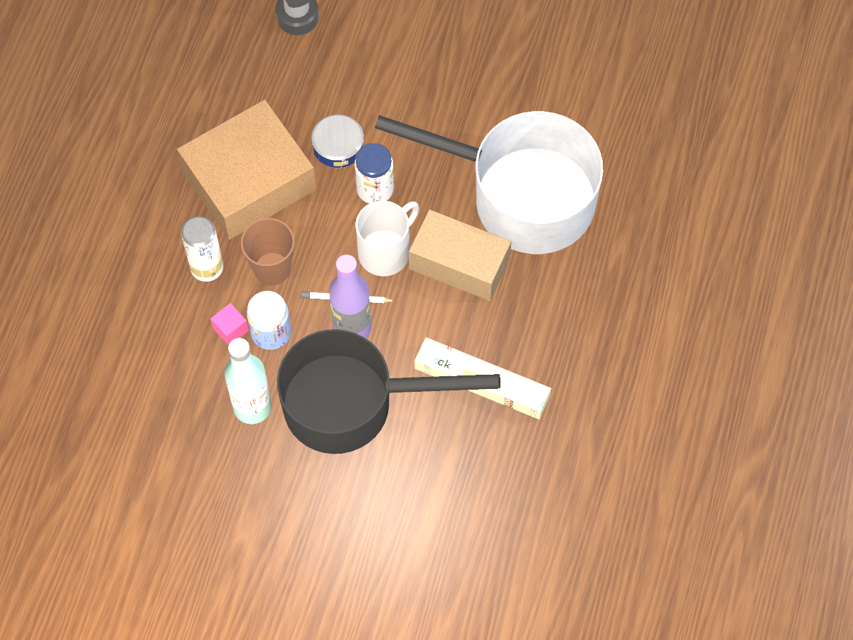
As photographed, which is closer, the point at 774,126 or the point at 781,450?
the point at 781,450

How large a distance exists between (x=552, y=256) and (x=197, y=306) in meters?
0.57

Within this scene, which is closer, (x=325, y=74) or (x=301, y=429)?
(x=301, y=429)

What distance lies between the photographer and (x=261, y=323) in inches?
118.23

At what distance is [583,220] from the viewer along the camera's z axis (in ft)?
10.19

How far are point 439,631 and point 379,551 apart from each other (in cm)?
15.2

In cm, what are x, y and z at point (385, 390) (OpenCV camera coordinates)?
(-6.3, 11.0, 305.3)

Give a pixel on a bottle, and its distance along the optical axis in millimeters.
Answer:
[350,299], 2951 millimeters

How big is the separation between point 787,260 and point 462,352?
551 millimetres

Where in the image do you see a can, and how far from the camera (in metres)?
(337,141), 3.199 metres

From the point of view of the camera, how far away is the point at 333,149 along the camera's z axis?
3193 millimetres

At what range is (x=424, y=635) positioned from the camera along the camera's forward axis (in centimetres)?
290.3

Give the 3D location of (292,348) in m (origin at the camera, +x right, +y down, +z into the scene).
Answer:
(-0.203, 0.044, 2.986)

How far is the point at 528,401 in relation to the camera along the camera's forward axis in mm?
3015

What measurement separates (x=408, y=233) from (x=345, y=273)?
21.5 centimetres

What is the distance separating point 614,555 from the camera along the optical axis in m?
2.95

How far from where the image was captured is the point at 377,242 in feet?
10.37

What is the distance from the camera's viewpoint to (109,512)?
2981 mm
